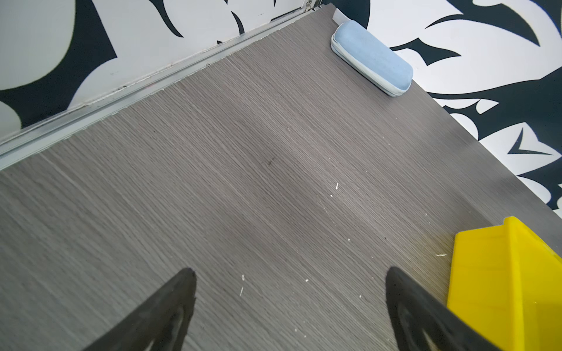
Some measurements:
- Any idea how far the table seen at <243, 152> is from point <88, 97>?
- 8.3 in
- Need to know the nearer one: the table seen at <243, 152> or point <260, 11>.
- the table seen at <243, 152>
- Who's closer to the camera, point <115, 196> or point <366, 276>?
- point <115, 196>
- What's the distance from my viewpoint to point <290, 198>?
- 9.5 in
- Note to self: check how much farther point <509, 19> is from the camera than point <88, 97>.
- 4.4 in
